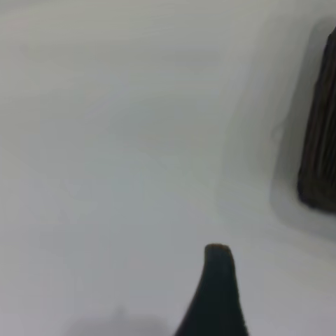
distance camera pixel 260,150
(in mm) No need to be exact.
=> 534mm
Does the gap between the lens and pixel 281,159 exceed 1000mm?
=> no
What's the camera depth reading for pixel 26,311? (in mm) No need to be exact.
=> 466mm
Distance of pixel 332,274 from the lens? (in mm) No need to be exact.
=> 483mm
